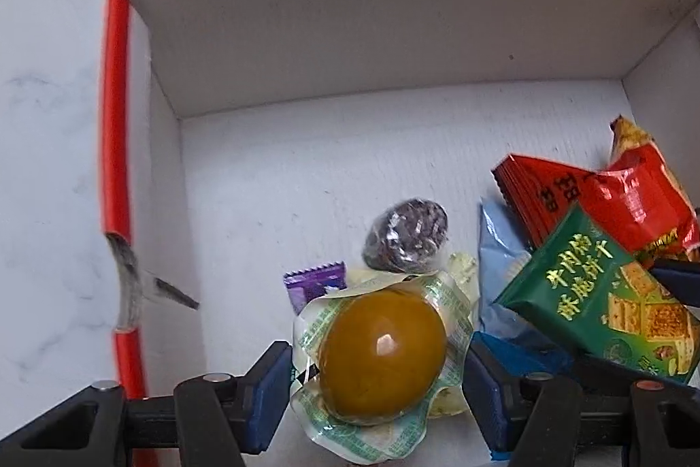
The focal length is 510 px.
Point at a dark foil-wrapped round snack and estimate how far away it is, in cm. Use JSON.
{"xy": [407, 236], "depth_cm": 22.1}
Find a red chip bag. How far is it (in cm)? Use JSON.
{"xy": [638, 199], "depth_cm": 20.5}
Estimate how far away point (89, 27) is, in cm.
26.0
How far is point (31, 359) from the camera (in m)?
0.213
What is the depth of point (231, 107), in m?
0.252
